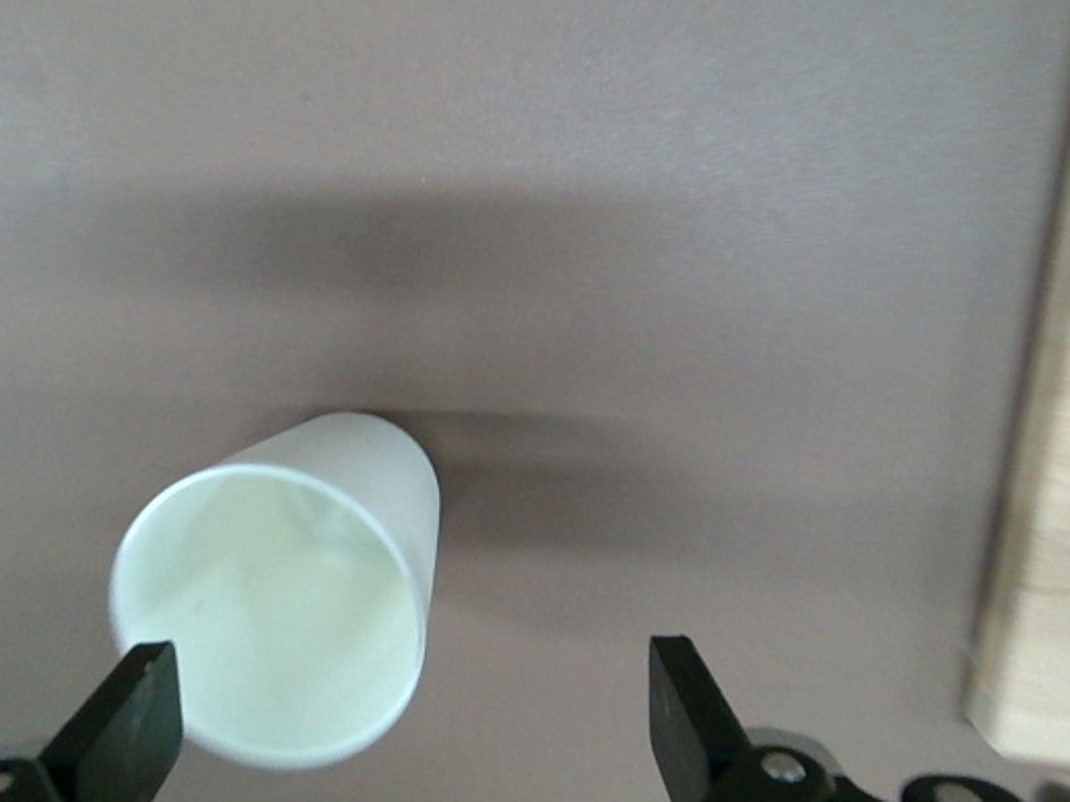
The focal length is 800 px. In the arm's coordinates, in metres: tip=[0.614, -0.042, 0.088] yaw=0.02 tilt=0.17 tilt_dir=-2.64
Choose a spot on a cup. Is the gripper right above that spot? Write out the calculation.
Cup: pixel (312, 629)
Spot straight below the gripper: (431, 604)
Gap right in the picture ≈ -0.037 m
Gap up in the picture ≈ -0.023 m
Picture right, in the arm's axes = (cos(yaw), sin(yaw)) = (cos(0.02), sin(0.02)) = (1.000, 0.020)
Picture up, in the arm's axes = (-sin(yaw), cos(yaw)) = (-0.020, 1.000)
Move = gap right × picture right + gap up × picture up = -0.037 × (1.000, 0.020) + (-0.023) × (-0.020, 1.000) = (-0.037, -0.024) m
Goal = tip + move = (0.614, -0.042) + (-0.037, -0.024) = (0.577, -0.066) m
Distance to move = √((-0.037)² + (-0.024)²) = 0.044 m
Lined up (within 0.02 m)? 0.044 ≥ 0.02, so no
